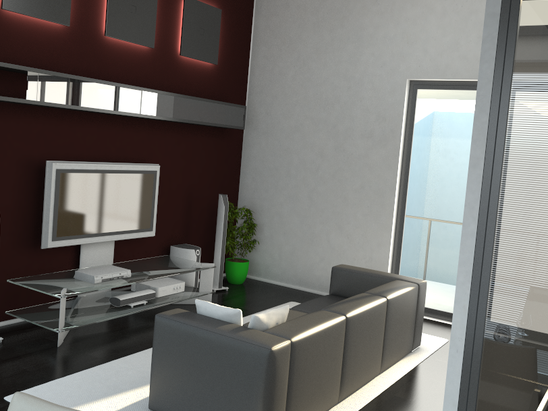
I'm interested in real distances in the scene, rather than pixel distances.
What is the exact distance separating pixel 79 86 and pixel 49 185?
948mm

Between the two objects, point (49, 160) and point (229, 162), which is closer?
point (49, 160)

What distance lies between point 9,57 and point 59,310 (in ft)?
7.50

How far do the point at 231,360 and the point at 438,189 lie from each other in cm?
405

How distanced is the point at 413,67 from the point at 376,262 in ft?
7.62

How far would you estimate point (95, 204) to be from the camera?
19.3ft

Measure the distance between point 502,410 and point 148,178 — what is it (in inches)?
197

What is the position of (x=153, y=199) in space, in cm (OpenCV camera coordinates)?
(-132, -7, 655)

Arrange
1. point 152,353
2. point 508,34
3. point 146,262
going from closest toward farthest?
1. point 508,34
2. point 152,353
3. point 146,262

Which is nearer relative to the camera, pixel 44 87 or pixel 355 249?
pixel 44 87

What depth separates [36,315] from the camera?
5.32 m

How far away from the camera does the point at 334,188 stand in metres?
7.41

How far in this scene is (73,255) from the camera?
5.99 m

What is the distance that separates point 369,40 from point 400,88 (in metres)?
0.73

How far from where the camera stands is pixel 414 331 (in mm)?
5526

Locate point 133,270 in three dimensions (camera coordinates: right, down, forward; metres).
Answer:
(-1.43, 0.66, 6.11)

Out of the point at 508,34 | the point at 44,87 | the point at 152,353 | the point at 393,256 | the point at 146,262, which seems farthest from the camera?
the point at 393,256

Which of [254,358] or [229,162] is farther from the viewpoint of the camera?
[229,162]

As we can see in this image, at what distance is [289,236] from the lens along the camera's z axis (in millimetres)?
7788

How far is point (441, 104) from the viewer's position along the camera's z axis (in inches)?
266

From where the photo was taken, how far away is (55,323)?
5143mm

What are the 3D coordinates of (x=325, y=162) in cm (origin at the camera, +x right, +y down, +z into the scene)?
(64, -54, 746)

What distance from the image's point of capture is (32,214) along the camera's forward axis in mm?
5525
